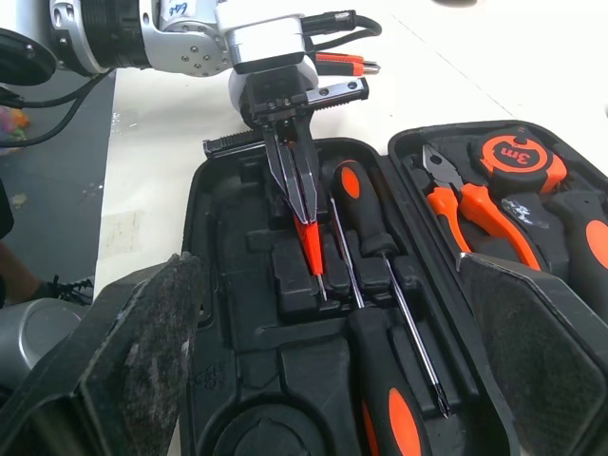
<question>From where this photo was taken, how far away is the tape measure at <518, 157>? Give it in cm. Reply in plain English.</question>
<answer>28cm or so.</answer>
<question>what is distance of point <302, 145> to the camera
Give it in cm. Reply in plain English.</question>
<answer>24cm, roughly.</answer>
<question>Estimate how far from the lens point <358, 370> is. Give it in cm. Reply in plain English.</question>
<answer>Looks like 19cm.</answer>
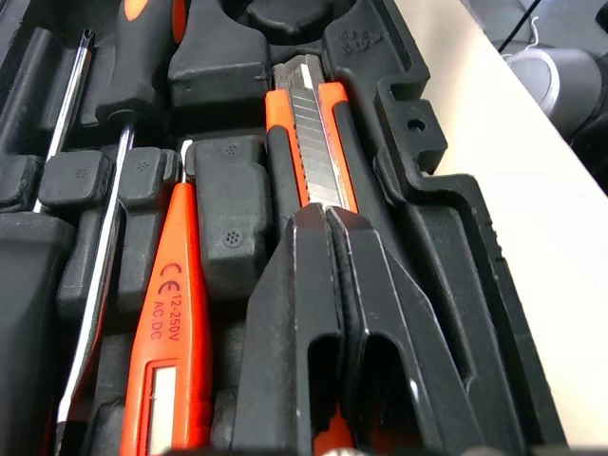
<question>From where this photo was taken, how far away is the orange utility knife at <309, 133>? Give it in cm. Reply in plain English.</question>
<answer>12cm or so.</answer>
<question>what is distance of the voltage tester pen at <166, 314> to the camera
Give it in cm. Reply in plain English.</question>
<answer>9cm, roughly.</answer>
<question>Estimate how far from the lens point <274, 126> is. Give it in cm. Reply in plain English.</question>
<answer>Looks like 12cm.</answer>
